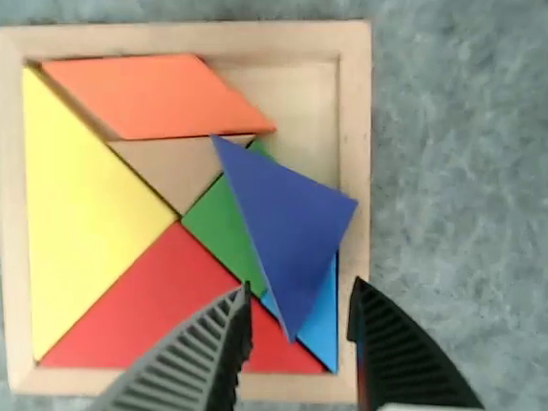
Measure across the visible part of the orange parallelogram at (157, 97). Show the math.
True size: about 2.6 cm
Edge pixels: (156, 55), (159, 138)
Size in pixels = sqrt((159 - 156)^2 + (138 - 55)^2) = 83 px
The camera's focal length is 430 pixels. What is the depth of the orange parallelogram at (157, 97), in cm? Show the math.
Distance from the camera = focal length * true size / size in pixels = 430 * 2.6 / 83 = 13.5 cm
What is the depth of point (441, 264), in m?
0.15
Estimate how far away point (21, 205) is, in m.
0.14
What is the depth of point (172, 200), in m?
0.14
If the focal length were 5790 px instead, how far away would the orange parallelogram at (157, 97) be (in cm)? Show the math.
Distance from the camera = focal length * true size / size in pixels = 5790 * 2.6 / 83 = 181.4 cm
